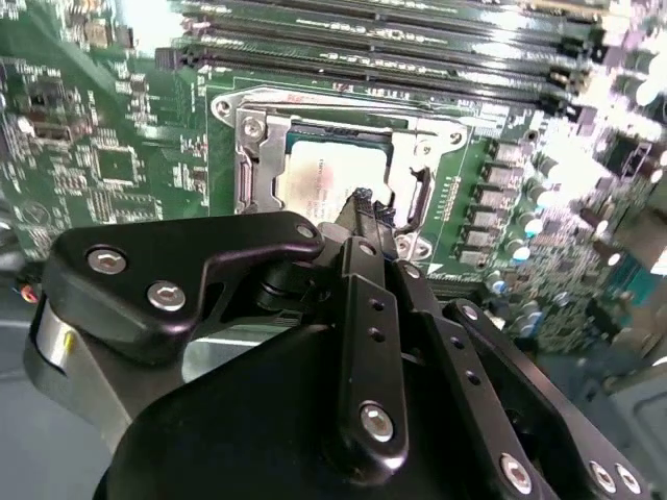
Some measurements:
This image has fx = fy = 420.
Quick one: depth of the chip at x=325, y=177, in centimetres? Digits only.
16.9

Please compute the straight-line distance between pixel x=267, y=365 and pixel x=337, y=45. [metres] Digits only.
0.121

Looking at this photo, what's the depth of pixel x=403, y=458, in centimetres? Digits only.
6.0

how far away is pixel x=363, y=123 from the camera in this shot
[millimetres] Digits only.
164

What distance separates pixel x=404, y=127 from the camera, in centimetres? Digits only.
16.6

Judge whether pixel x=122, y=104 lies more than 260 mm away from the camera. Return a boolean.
False

